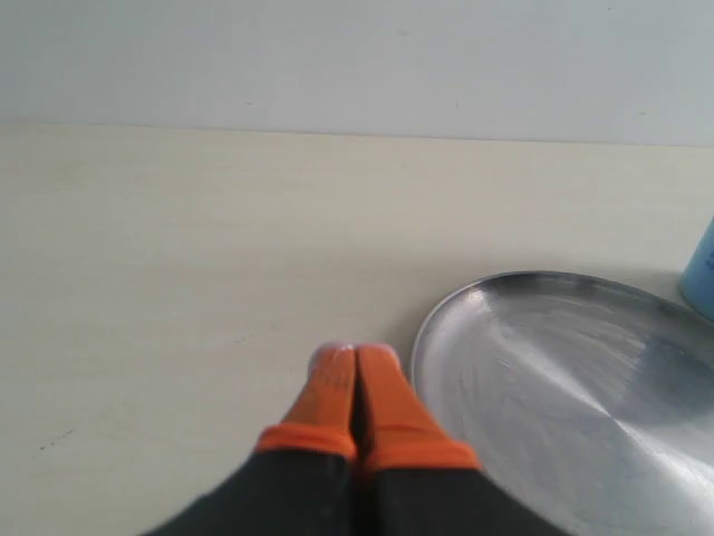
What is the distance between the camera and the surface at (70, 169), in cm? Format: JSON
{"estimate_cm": 54.5}
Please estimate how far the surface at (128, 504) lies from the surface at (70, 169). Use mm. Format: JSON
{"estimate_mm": 376}
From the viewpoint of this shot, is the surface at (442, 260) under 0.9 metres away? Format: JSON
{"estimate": true}
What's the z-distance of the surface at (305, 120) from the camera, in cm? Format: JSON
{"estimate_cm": 65.9}
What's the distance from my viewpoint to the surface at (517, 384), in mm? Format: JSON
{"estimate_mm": 356}
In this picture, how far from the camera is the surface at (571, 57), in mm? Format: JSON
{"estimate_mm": 644}
